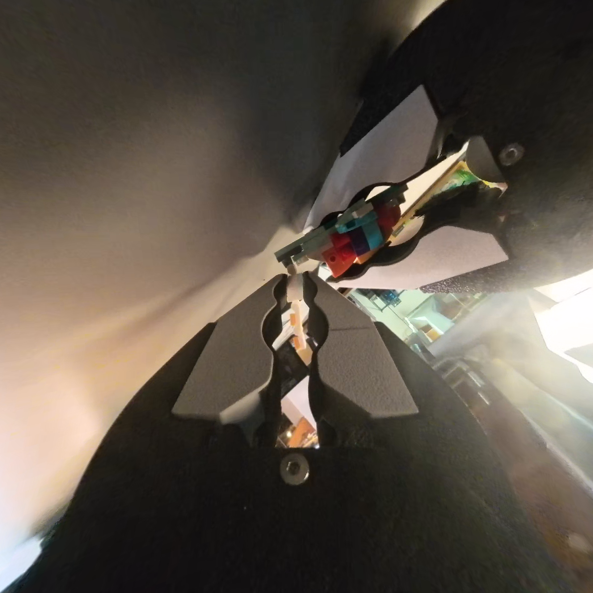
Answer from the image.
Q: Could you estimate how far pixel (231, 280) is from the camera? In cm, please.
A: approx. 15.3 cm
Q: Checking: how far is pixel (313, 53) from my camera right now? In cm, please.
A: approx. 7.4 cm
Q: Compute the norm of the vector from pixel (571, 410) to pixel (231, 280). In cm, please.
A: approx. 343.7 cm
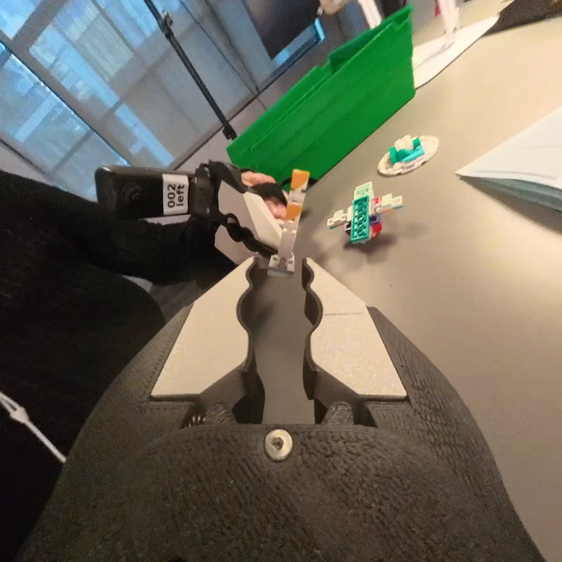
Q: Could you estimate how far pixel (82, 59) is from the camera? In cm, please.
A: approx. 203.4 cm
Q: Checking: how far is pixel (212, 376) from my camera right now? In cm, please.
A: approx. 6.8 cm
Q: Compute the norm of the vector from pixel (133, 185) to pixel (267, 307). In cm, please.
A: approx. 16.8 cm
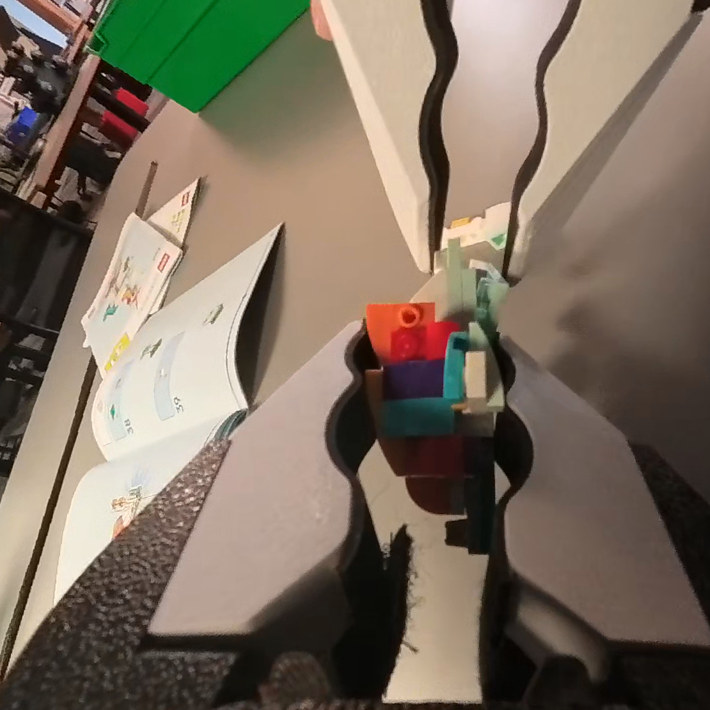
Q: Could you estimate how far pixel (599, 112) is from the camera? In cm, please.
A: approx. 9.5 cm
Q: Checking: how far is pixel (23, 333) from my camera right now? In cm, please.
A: approx. 203.4 cm
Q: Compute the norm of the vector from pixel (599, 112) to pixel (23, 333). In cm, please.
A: approx. 227.7 cm
